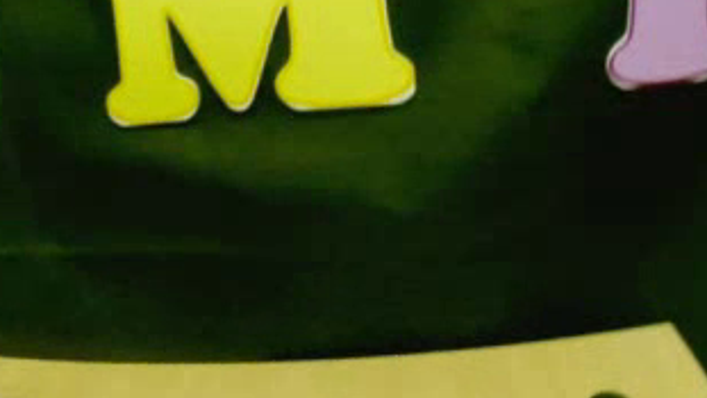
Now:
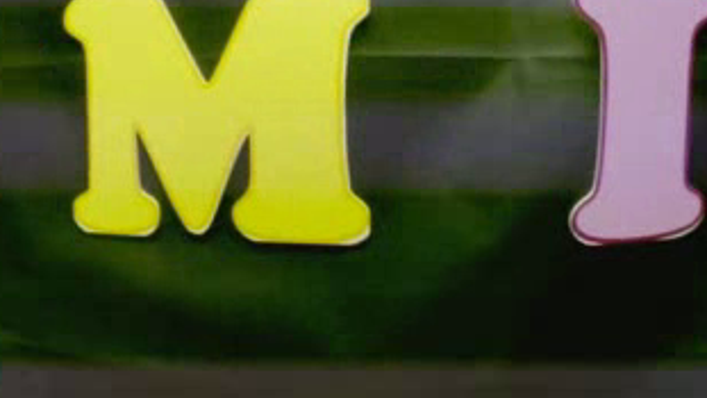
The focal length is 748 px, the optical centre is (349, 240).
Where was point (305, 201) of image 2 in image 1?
[349, 64]
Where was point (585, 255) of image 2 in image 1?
[620, 99]
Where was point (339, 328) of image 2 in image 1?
[390, 186]
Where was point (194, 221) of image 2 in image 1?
[236, 98]
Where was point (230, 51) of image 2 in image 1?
out of view
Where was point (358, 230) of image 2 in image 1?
[403, 88]
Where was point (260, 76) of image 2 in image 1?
out of view
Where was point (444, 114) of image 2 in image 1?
out of view
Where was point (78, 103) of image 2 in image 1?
out of view
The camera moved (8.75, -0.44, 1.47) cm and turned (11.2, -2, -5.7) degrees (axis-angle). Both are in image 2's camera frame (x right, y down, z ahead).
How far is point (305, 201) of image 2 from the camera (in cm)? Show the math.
Match in image 1: (349, 64)
Lens distortion: too large to triangulate
Depth ≈ 78.7 cm
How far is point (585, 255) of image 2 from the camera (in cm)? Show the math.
Match in image 1: (620, 99)
Lens distortion: too large to triangulate
Depth ≈ 77.1 cm
